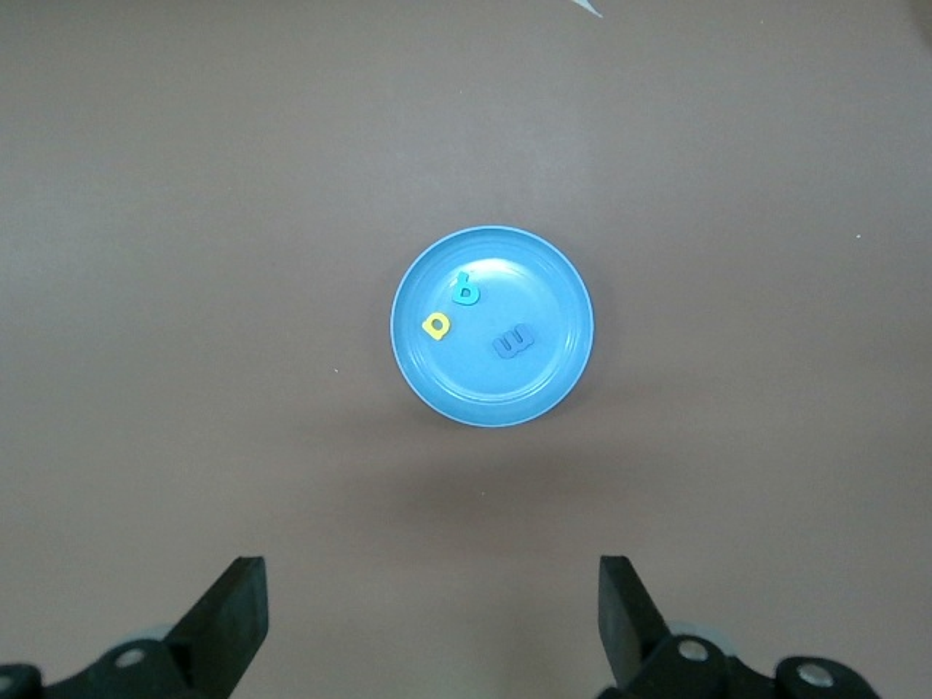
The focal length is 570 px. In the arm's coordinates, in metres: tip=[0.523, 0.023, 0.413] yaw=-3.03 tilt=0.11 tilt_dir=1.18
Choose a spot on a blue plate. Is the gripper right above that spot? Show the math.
Blue plate: at (492, 326)
Spot straight below the gripper: (481, 344)
Offset right in the picture ≈ 0.012 m
Offset up in the picture ≈ 0.017 m
Picture right, in the arm's axes = (cos(yaw), sin(yaw)) = (cos(-3.03), sin(-3.03)) = (-0.994, -0.111)
Picture up, in the arm's axes = (-sin(yaw), cos(yaw)) = (0.111, -0.994)
Move = offset right × picture right + offset up × picture up = 0.012 × (-0.994, -0.111) + 0.017 × (0.111, -0.994) = (-0.010, -0.018) m
Target = tip + move = (0.523, 0.023) + (-0.010, -0.018) = (0.513, 0.005) m
Length of the move = √((-0.010)² + (-0.018)²) = 0.021 m
Lined up (within 0.02 m)? 0.021 ≥ 0.02, so no
